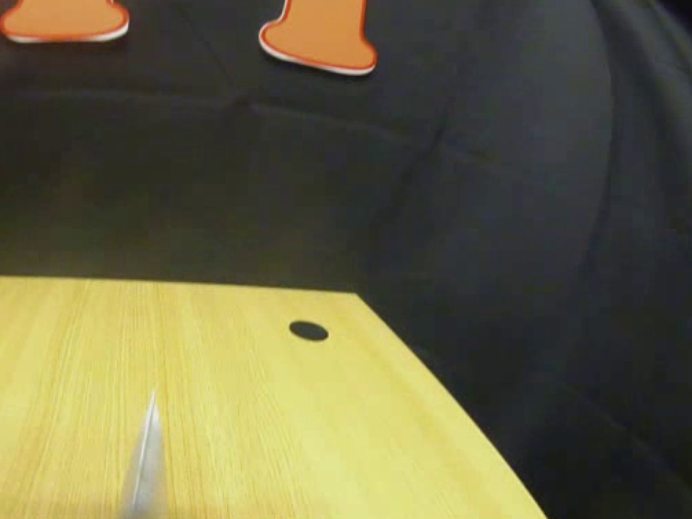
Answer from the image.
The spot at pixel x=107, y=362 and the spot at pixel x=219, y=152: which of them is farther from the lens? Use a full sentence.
Comparing the spot at pixel x=107, y=362 with the spot at pixel x=219, y=152, the object at greater depth is the spot at pixel x=219, y=152.
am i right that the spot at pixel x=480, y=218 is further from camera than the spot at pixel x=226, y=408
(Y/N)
Y
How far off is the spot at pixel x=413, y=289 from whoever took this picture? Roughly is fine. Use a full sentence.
By my estimate, the spot at pixel x=413, y=289 is 30 in from the camera.
